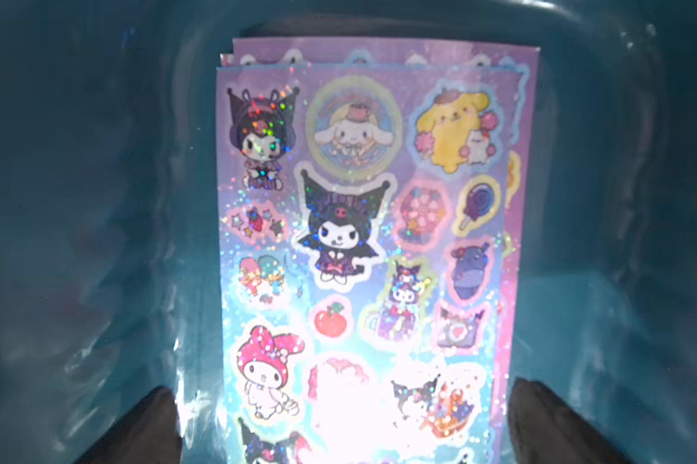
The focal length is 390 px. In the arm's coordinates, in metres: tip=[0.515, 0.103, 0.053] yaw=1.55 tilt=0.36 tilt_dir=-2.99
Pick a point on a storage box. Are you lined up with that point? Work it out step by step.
Storage box: pixel (18, 152)
Going straight down, the gripper lands at: (353, 355)
Offset right in the picture ≈ -0.063 m
Offset up in the picture ≈ 0.058 m
Picture right, in the arm's axes = (cos(yaw), sin(yaw)) = (cos(1.55), sin(1.55)) = (0.021, 1.000)
Picture up, in the arm's axes = (-sin(yaw), cos(yaw)) = (-1.000, 0.021)
Move = offset right × picture right + offset up × picture up = -0.063 × (0.021, 1.000) + 0.058 × (-1.000, 0.021) = (-0.059, -0.062) m
Target = tip + move = (0.515, 0.103) + (-0.059, -0.062) = (0.456, 0.041) m
Length of the move = √((-0.059)² + (-0.062)²) = 0.086 m
Lined up (within 0.02 m)? 0.086 ≥ 0.02, so no
